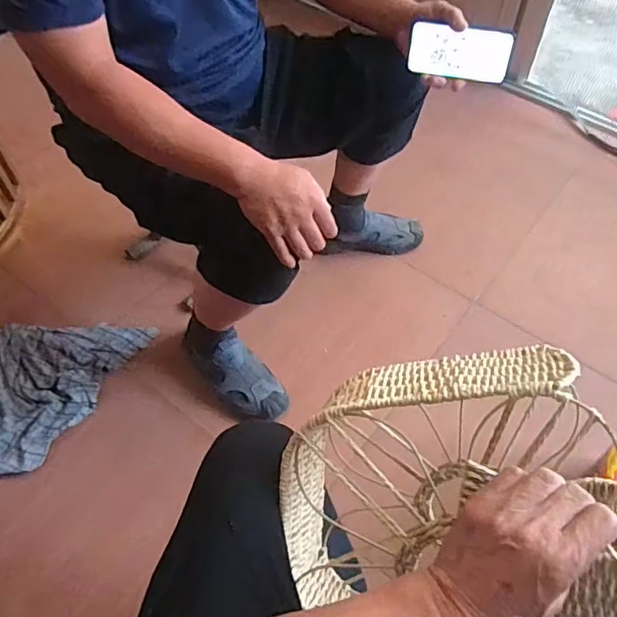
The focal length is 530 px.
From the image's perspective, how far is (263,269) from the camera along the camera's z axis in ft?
2.704

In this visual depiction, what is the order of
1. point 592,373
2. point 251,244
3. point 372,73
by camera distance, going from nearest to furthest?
point 251,244, point 372,73, point 592,373

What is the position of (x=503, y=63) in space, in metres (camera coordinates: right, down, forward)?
(0.304, -0.380, 0.822)

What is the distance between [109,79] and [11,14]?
13.4 centimetres

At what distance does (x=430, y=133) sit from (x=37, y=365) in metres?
1.162

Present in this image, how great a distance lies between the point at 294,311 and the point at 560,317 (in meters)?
0.579

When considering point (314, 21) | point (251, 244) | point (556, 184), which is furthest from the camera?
point (314, 21)

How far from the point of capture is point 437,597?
35.2 centimetres

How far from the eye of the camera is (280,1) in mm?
1932

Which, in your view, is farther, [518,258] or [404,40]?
[518,258]

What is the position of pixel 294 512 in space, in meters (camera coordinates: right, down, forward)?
(-0.012, 0.195, 0.499)

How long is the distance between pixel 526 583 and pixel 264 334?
819 millimetres

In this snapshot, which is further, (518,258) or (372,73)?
(518,258)

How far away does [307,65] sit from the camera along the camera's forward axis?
37.54 inches

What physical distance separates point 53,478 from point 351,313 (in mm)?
655

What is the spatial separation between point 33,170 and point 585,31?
80.77 inches

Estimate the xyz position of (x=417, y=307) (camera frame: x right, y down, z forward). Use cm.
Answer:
(24.8, -0.2, 118.6)

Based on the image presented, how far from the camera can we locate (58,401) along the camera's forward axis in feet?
3.395

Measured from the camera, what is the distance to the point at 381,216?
48.78 inches

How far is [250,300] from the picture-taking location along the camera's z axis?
84.1 cm

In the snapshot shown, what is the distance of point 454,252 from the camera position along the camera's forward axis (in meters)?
1.287

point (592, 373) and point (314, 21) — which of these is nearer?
point (592, 373)

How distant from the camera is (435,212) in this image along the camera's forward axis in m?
1.390
